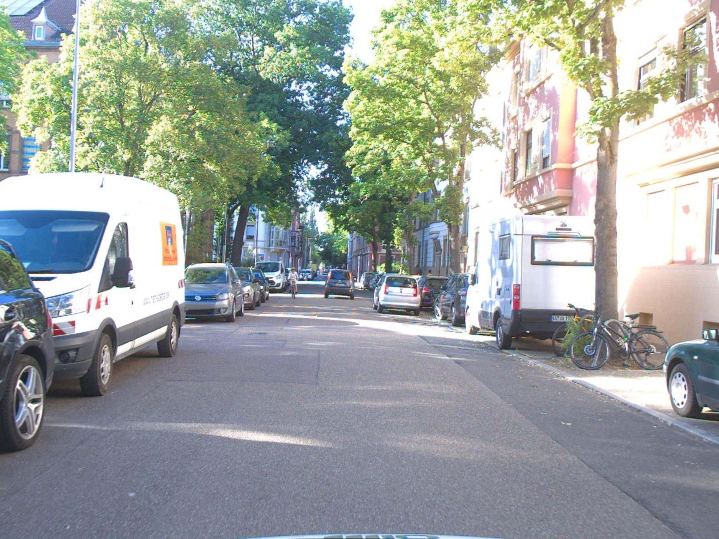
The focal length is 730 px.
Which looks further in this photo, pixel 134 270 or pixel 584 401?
pixel 584 401

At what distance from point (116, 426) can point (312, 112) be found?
162 ft

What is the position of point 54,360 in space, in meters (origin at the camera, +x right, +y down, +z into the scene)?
(-2.73, 0.77, 6.44)

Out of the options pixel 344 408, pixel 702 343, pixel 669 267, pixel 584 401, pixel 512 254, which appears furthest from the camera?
pixel 669 267

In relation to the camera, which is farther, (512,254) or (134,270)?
(512,254)

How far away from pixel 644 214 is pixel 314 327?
8.87 metres

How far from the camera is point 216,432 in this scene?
6580 millimetres

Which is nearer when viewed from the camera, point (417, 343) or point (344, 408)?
point (344, 408)

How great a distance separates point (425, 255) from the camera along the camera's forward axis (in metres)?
57.5

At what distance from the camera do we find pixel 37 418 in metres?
5.97

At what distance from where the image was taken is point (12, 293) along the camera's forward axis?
5.69 meters

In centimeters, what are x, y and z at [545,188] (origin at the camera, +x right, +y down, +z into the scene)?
(645, -266, 2534)

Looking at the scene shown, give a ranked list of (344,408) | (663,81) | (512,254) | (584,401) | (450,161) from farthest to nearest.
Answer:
(450,161)
(512,254)
(663,81)
(584,401)
(344,408)

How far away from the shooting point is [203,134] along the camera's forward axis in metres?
25.0

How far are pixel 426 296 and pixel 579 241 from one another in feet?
42.4

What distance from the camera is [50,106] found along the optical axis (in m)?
24.7

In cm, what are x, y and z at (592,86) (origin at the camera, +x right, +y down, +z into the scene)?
(421, -316, 1320)

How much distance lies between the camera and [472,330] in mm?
19964

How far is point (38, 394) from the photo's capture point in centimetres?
605

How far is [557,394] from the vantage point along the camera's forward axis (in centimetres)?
1016

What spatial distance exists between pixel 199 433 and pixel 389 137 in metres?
22.9

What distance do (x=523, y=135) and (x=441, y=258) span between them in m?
21.8

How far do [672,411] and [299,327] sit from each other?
10.8 meters
